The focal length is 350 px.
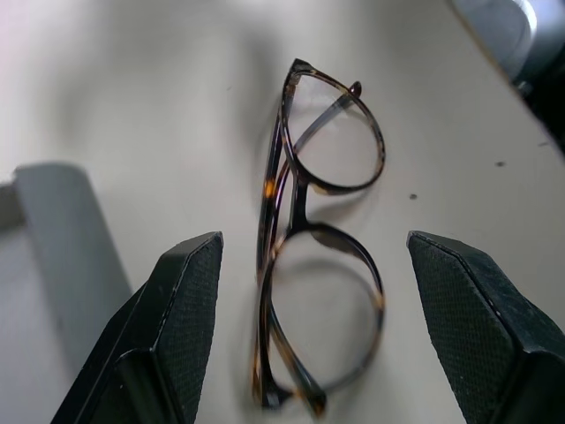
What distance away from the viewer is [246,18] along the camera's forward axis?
17.5cm

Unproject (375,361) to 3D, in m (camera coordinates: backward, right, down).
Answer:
(-0.119, 0.031, 0.051)

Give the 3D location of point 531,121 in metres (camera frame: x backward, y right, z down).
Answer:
(-0.145, 0.104, -0.039)

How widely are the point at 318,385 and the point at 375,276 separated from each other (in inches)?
1.72

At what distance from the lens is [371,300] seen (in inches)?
5.00

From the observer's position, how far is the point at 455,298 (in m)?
0.076

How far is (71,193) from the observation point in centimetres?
11.6

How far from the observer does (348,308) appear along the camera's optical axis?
127mm

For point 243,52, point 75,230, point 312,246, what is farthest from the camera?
point 243,52

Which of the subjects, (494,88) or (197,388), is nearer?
(197,388)

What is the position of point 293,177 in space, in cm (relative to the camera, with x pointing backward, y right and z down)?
(-14.6, 0.4, -1.5)

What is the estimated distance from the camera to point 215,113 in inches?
6.26

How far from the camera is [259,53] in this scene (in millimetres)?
167

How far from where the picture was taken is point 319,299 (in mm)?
130

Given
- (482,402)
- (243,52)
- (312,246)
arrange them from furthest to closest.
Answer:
(243,52) > (312,246) > (482,402)

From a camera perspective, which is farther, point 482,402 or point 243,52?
point 243,52

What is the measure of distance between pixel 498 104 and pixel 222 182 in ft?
0.402

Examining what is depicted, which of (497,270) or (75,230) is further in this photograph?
(75,230)

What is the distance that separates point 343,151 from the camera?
147 mm

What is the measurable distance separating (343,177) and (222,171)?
0.051 m

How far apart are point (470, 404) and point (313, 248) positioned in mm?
75

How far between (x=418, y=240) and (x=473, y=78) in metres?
0.099

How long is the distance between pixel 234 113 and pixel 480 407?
13.7 centimetres
